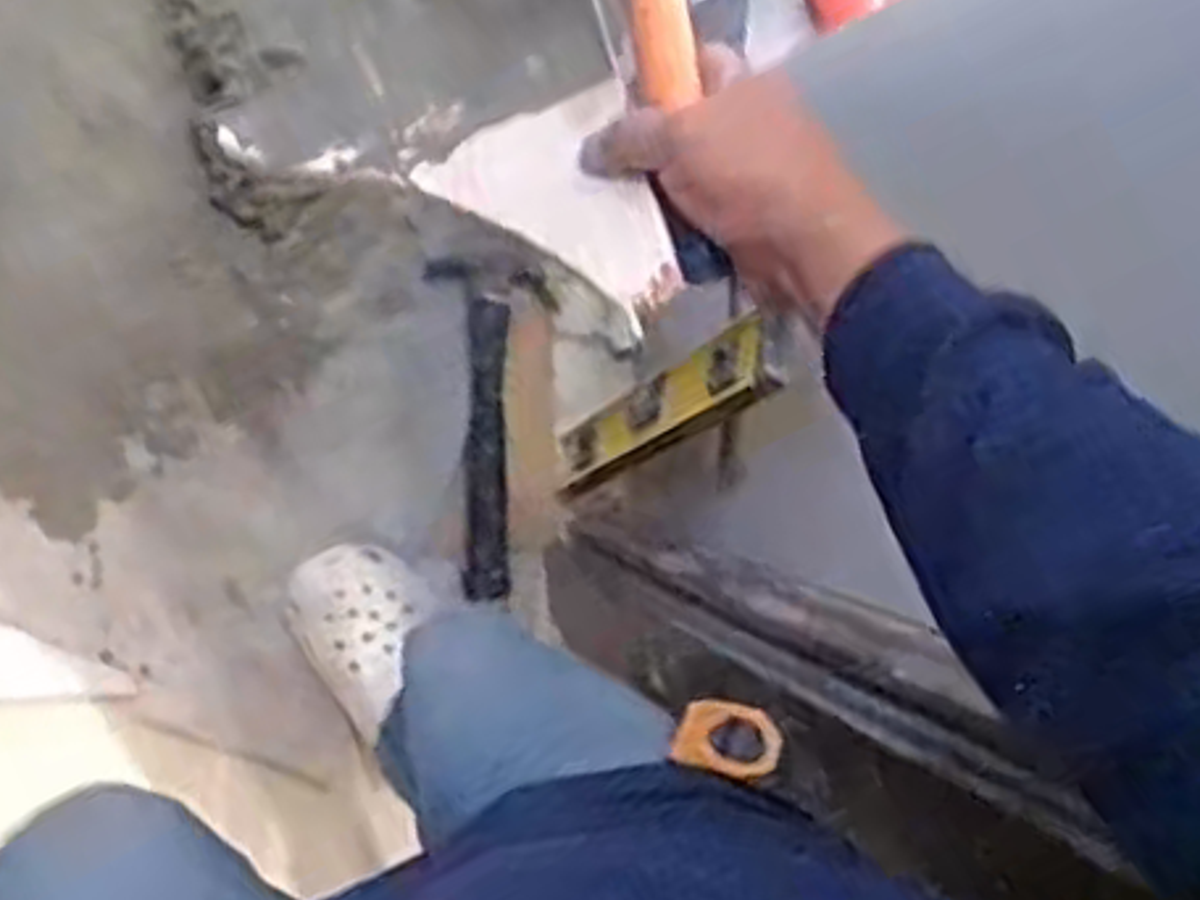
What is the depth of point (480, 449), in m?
1.315
